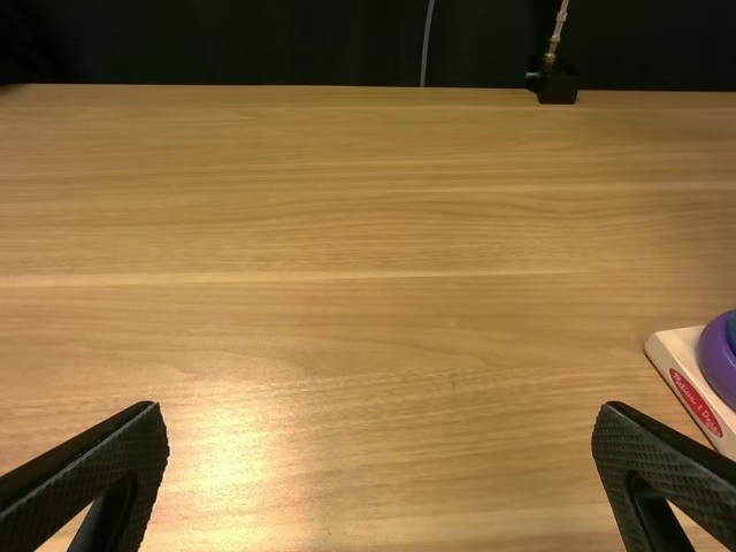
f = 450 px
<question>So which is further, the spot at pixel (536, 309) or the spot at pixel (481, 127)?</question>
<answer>the spot at pixel (481, 127)</answer>
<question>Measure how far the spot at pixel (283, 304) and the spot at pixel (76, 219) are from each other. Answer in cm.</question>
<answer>19.6 centimetres</answer>
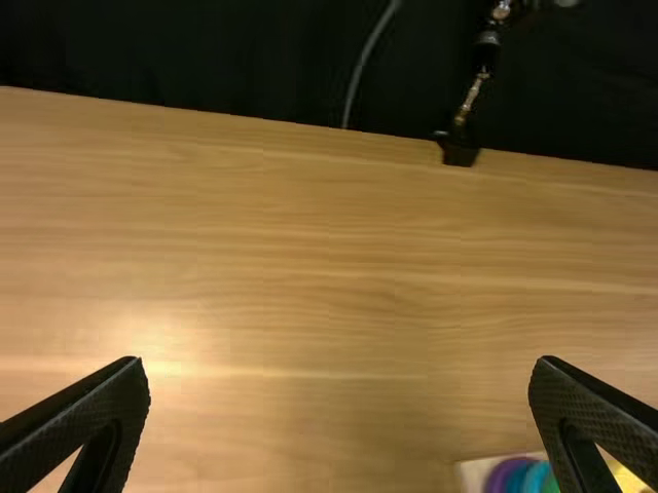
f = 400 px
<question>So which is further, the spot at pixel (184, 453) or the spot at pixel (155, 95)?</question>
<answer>the spot at pixel (155, 95)</answer>
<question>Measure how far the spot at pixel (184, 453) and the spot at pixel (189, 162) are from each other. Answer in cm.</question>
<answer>32.1 centimetres</answer>
